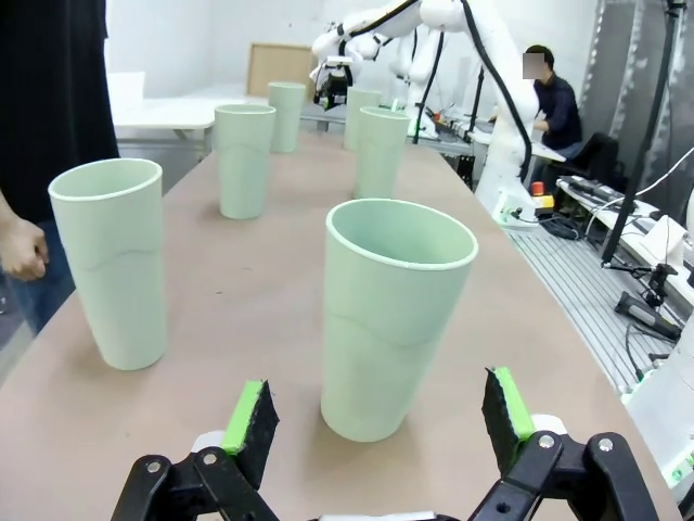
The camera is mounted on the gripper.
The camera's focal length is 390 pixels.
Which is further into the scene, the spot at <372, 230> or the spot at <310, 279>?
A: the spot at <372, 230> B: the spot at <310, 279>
B
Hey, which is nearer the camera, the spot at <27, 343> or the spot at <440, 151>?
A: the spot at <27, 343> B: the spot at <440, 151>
A
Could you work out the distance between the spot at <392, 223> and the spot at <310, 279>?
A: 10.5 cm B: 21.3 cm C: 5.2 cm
B
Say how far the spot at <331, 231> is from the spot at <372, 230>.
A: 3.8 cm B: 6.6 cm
B
